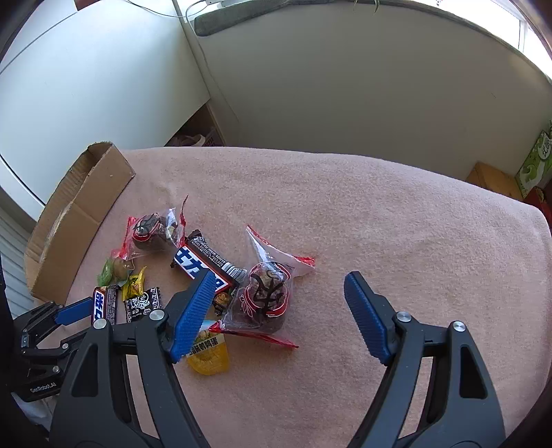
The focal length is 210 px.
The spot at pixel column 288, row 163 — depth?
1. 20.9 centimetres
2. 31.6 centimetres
1
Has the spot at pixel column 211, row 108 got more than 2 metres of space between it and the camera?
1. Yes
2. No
2
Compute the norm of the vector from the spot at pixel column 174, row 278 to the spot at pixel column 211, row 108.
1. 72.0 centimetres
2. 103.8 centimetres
1
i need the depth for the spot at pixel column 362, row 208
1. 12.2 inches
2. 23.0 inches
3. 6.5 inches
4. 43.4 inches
3
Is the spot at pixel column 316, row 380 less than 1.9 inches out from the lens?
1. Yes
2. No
2
